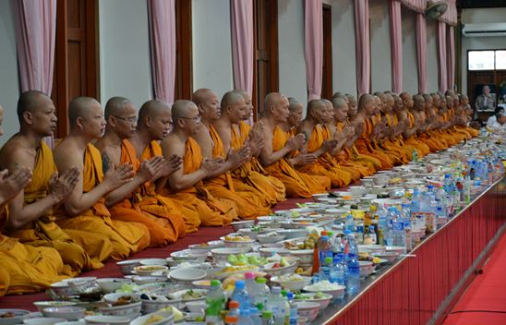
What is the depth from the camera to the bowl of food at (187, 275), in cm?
388.3
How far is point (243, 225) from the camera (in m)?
5.871
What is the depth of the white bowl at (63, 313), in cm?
334.2
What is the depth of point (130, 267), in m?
4.508
